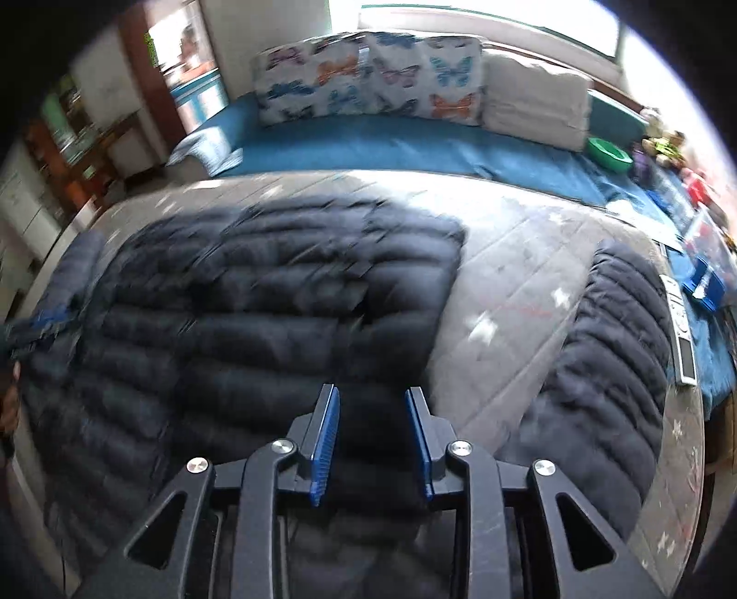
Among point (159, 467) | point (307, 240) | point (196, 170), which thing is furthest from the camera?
point (196, 170)

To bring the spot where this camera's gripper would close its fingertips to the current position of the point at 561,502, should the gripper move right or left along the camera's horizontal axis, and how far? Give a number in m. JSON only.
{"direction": "right", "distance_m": 0.050}

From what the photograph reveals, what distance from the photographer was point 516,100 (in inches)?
37.24

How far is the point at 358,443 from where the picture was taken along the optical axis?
16.2cm

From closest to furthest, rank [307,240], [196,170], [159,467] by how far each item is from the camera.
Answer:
[159,467]
[307,240]
[196,170]

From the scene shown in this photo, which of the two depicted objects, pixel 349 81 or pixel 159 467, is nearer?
pixel 159 467

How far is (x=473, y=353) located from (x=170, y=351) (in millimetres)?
251

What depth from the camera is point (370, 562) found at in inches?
4.98

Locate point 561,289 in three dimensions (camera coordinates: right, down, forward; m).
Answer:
(0.178, -0.027, 0.217)

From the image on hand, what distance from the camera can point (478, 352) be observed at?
0.20 metres

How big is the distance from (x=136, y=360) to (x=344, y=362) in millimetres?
203

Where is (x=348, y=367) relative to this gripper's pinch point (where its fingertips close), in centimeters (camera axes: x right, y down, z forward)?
(-1.4, -0.4, 5.4)

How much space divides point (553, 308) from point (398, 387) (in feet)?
0.51

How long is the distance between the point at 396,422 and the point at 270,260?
0.17 meters

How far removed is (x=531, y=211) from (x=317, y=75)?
4.339 feet

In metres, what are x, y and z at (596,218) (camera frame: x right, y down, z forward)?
(0.295, -0.129, 0.262)

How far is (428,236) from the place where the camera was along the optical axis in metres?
0.24

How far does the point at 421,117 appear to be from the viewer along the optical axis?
1113 millimetres

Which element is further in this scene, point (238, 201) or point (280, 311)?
point (238, 201)

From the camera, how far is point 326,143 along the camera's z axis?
973 millimetres

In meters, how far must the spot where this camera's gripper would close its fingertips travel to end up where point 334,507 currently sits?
0.08

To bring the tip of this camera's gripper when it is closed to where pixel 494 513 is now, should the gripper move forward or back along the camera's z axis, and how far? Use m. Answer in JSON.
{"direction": "back", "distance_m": 0.081}

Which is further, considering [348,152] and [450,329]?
[348,152]

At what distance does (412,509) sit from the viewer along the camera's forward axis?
0.461 feet

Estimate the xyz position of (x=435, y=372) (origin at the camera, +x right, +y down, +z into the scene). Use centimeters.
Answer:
(4.8, 3.8, 19.6)

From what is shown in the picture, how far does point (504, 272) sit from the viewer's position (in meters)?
0.23

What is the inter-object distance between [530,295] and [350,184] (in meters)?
0.23
